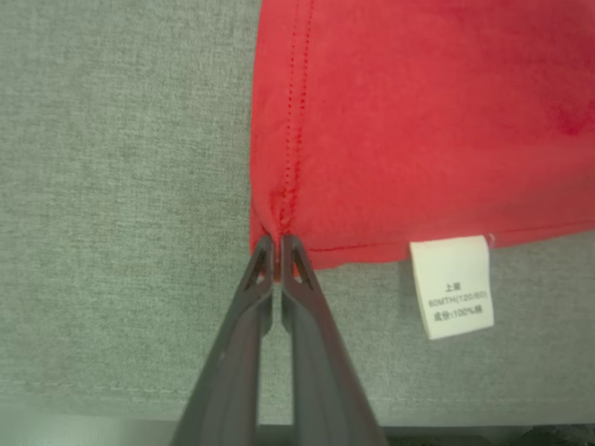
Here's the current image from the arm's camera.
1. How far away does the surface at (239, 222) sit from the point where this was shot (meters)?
0.104 meters.
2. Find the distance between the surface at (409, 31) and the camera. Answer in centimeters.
11.1 centimeters.
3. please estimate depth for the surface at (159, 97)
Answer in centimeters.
10.1 centimeters.
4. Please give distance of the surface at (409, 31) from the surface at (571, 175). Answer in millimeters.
79 millimeters.
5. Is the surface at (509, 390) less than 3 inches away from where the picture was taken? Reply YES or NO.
NO.
